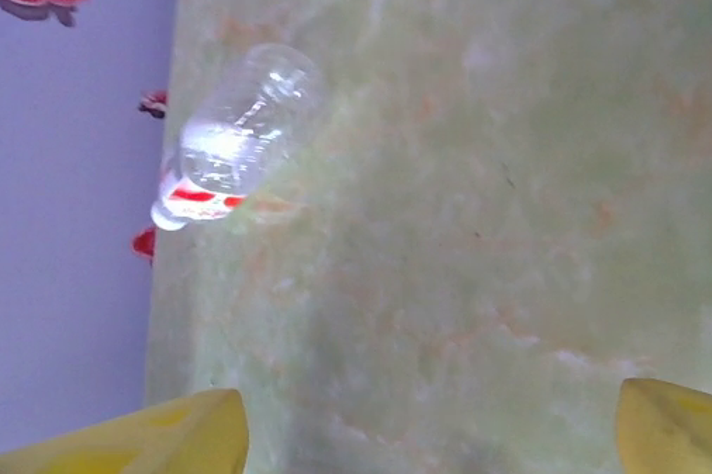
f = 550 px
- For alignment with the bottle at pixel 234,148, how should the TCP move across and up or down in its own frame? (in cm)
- 13.1 centimeters left / 5.7 centimeters down
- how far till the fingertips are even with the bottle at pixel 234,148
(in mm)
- 290 millimeters
